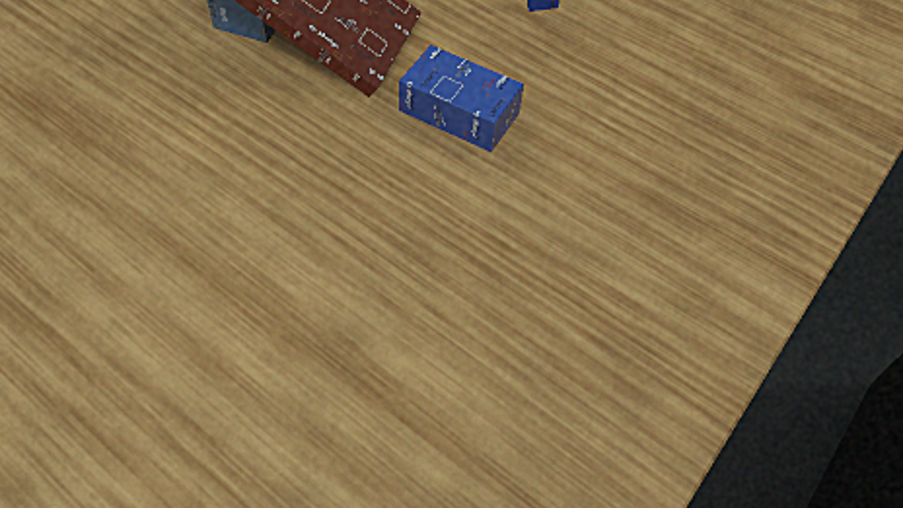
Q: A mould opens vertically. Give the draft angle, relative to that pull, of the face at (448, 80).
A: 90°
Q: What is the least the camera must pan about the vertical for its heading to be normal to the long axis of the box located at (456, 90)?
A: 30°
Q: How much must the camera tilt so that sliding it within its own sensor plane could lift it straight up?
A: 57°
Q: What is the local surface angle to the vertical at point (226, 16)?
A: 0°
